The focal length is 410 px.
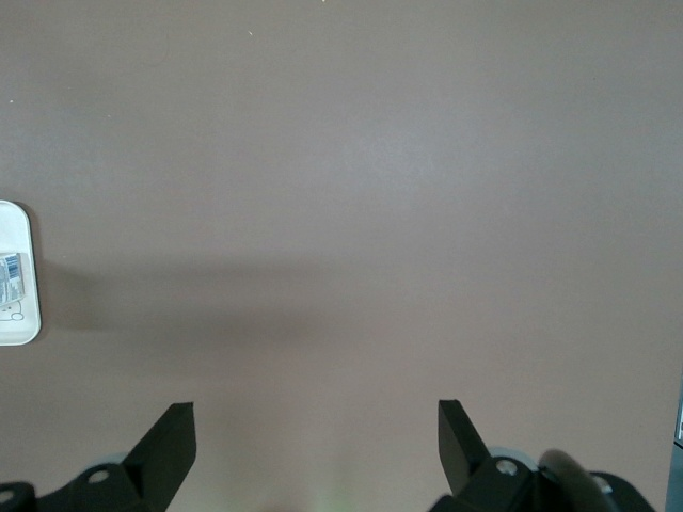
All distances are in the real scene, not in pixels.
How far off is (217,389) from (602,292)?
640mm

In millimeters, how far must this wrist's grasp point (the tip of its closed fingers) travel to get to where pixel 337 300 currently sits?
485

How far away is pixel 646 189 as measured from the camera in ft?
2.10

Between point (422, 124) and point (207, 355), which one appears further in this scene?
point (207, 355)

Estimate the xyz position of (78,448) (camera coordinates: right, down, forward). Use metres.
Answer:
(-0.435, 0.313, 0.669)

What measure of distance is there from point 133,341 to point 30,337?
0.15m

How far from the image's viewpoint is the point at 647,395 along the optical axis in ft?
2.26

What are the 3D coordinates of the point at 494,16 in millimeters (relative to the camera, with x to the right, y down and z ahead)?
(220, -352, 596)

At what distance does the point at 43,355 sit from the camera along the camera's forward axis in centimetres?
64.6

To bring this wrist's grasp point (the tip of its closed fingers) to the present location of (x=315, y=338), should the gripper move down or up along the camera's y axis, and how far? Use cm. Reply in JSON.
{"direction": "down", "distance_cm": 6.9}

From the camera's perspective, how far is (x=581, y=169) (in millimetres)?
631

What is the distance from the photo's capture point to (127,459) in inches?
4.50

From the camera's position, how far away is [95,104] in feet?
1.96

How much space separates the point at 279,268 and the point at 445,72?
1.261 ft

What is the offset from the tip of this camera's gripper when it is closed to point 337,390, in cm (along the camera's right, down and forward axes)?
(0.1, 15.6, 50.5)

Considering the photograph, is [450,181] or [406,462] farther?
[406,462]

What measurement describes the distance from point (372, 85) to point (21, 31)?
1.648 feet

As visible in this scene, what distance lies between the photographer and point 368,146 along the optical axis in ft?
2.02

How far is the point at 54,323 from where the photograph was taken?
0.64 metres

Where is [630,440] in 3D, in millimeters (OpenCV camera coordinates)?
(489, 312, 699)

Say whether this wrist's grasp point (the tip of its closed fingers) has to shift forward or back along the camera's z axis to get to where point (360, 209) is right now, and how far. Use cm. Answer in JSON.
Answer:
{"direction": "forward", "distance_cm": 46.6}

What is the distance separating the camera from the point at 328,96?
60.5cm

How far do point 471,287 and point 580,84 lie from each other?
0.34 metres

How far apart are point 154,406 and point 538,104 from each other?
76.5 cm
